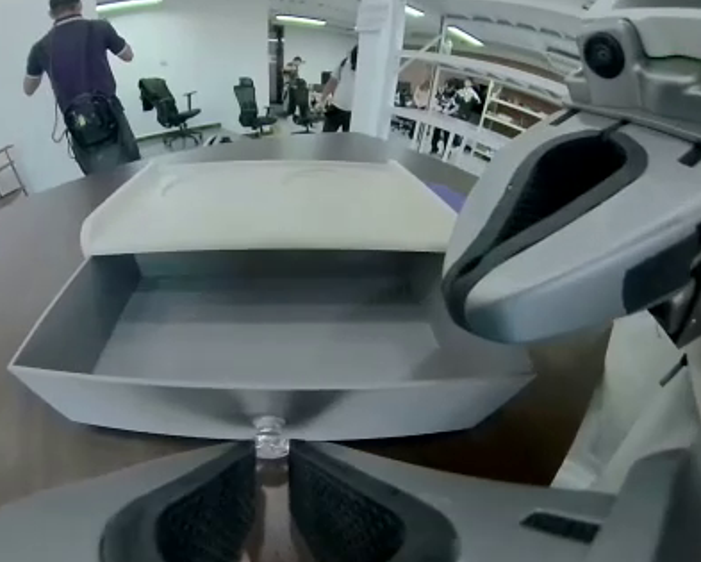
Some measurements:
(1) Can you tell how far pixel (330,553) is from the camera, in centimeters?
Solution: Around 7.3 centimeters.
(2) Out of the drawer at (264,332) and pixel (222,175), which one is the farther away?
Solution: Probably pixel (222,175).
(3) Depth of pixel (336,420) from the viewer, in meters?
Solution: The camera is 0.120 meters from pixel (336,420).
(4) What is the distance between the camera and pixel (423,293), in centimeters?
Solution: Estimated at 22.4 centimeters.
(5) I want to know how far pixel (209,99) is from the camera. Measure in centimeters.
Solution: The camera is 394.4 centimeters from pixel (209,99).
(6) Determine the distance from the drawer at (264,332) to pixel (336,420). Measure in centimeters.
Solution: I'd say 8.2 centimeters.
